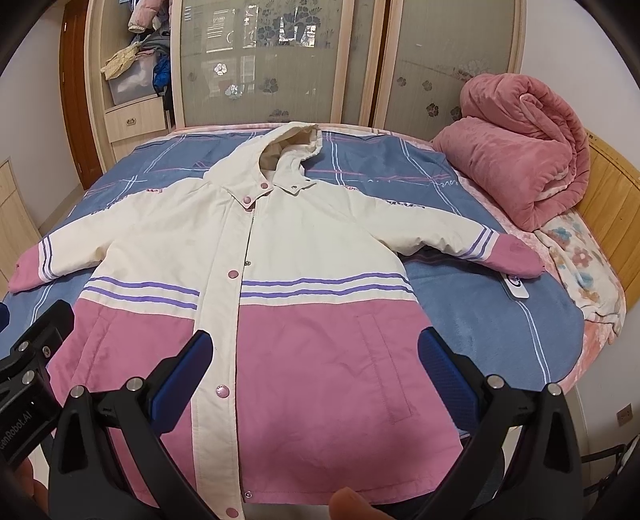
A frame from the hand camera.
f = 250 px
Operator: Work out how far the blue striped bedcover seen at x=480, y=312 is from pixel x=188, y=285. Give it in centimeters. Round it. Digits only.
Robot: 47
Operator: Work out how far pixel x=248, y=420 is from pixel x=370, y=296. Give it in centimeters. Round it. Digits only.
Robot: 22
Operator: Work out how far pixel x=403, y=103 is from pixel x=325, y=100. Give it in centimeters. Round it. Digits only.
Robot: 41
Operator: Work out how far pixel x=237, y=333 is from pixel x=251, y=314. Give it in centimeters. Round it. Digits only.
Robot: 3
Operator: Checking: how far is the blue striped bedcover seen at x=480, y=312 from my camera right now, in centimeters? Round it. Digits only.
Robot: 35
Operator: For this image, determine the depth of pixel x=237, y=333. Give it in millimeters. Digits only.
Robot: 283
